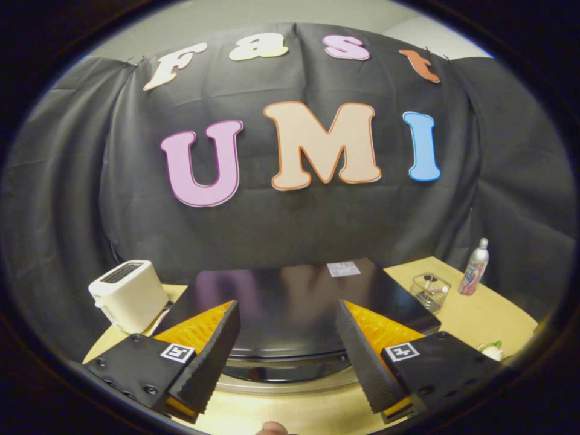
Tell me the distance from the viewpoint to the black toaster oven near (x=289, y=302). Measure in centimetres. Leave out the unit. 24.5
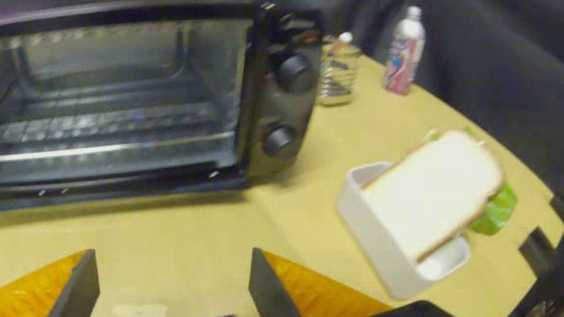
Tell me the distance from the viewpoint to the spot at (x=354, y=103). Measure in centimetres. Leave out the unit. 53.6
